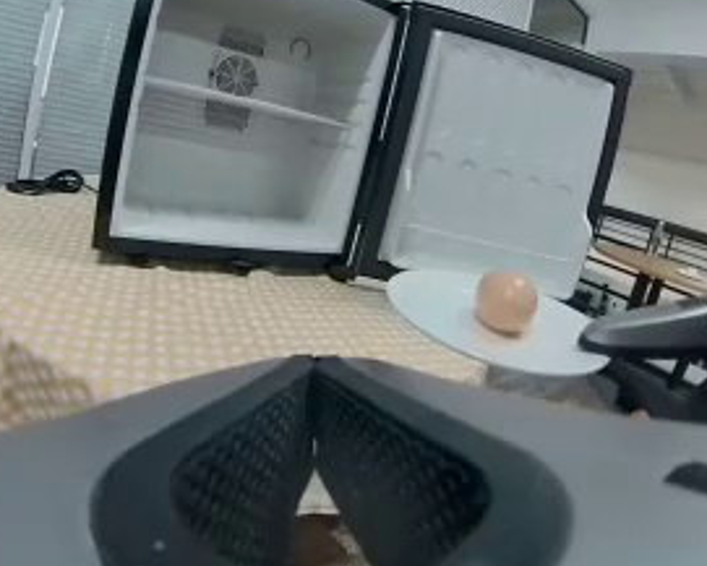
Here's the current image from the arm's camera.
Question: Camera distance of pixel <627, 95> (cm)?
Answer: 57.8

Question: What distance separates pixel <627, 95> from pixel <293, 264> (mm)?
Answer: 656

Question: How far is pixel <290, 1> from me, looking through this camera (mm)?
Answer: 526

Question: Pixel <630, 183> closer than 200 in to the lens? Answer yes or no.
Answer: yes

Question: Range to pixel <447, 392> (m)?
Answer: 0.099

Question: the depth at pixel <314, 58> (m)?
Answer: 0.706

